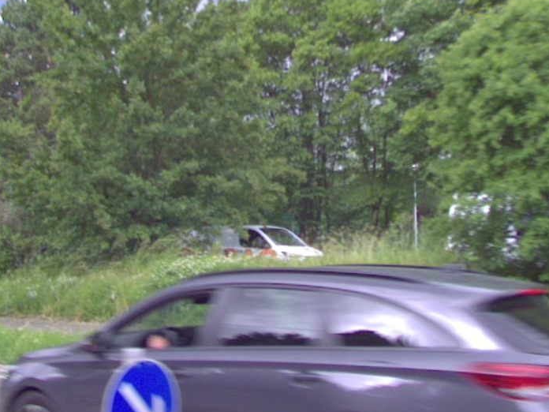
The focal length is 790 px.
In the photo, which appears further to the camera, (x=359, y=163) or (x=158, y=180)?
(x=359, y=163)

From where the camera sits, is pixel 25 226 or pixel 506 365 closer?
pixel 506 365

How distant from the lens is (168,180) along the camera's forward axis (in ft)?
69.1

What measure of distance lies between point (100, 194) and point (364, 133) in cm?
1535

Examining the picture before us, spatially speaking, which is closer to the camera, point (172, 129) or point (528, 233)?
point (528, 233)

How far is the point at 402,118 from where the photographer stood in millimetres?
30493

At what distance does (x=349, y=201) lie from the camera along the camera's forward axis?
32.7 metres

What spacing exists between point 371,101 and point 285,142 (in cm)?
398

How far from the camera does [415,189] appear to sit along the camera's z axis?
103 feet

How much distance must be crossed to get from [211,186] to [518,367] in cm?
1797

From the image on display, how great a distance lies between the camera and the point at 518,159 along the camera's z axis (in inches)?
498

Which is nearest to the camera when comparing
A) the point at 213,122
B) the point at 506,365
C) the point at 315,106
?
the point at 506,365

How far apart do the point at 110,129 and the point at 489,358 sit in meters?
21.3

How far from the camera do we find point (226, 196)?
23805 mm

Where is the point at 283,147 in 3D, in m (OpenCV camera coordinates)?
(0.31, -2.48, 35.44)

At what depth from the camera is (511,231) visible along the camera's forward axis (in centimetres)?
1288

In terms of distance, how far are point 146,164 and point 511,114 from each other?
37.4ft

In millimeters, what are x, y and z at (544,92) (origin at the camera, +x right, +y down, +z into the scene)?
(3910, -1591, 12333)

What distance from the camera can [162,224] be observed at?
20303 millimetres

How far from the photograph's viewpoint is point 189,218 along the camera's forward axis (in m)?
22.0

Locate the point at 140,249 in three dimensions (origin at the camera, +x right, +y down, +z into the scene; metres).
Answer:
(-3.88, 1.21, 22.38)

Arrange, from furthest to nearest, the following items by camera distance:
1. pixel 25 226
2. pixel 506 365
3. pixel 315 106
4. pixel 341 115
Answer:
1. pixel 315 106
2. pixel 341 115
3. pixel 25 226
4. pixel 506 365

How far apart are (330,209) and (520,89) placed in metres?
21.3
